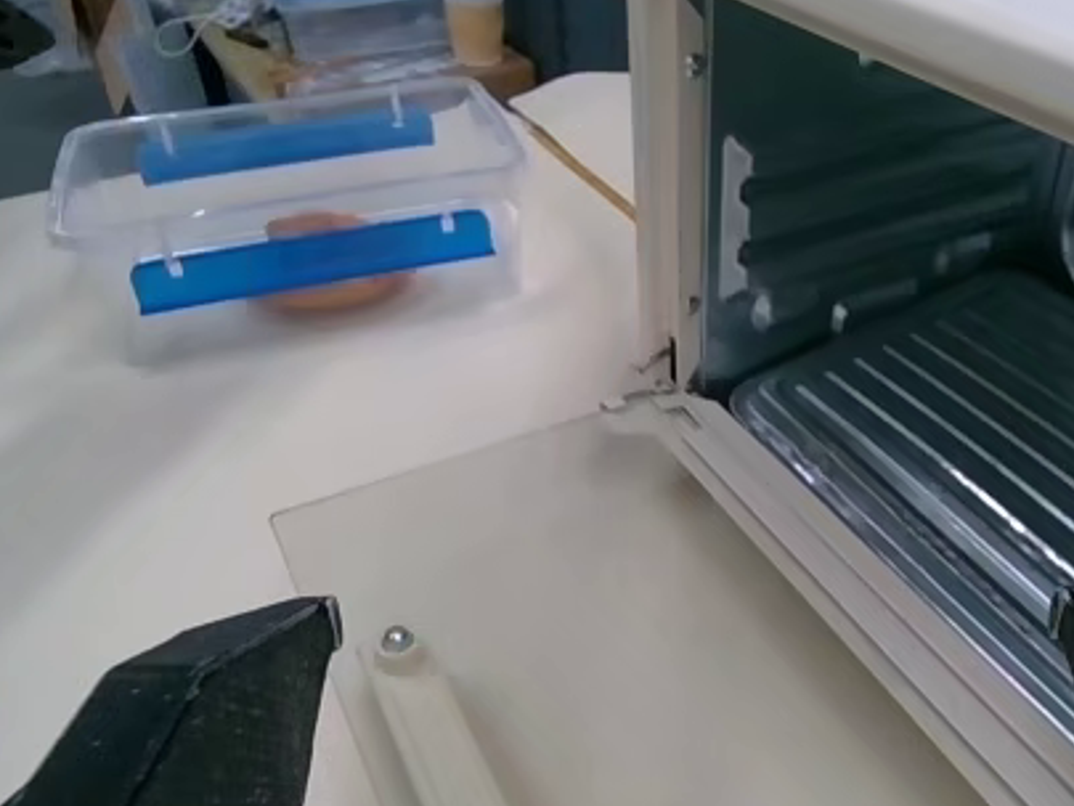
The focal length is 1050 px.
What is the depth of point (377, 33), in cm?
95.8
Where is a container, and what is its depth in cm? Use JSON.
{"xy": [184, 176], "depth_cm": 50.6}
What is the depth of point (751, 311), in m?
0.360
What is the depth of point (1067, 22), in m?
0.202
